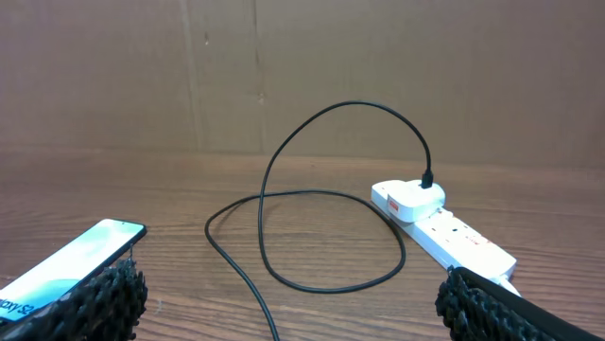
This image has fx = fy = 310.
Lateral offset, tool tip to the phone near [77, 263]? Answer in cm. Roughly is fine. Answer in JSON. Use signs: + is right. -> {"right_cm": -26}
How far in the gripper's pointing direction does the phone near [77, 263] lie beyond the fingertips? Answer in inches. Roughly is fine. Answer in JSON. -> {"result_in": 8}
